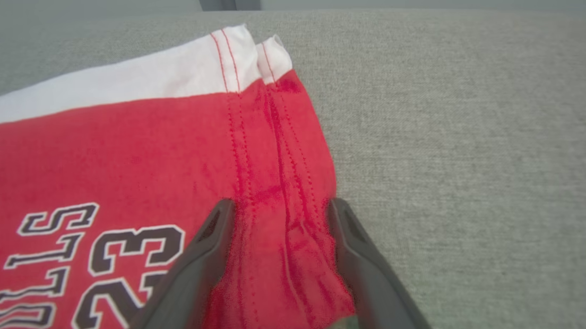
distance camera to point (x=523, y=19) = 0.15 m
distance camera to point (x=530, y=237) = 0.09 m
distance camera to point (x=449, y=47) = 0.14 m
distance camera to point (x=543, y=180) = 0.10 m
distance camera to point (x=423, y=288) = 0.08 m
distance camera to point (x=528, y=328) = 0.07 m
